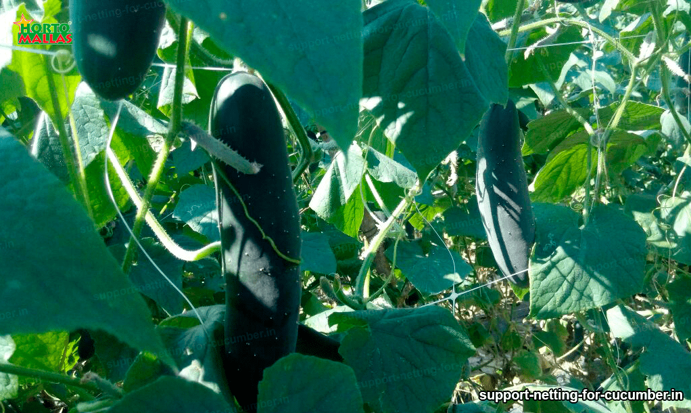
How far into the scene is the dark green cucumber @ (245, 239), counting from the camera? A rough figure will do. 20 inches
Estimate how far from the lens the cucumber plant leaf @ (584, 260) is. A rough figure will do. 29 inches
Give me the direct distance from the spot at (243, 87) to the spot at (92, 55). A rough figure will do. 3 inches
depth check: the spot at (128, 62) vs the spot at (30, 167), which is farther the spot at (128, 62)
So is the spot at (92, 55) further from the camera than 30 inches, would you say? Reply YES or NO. NO
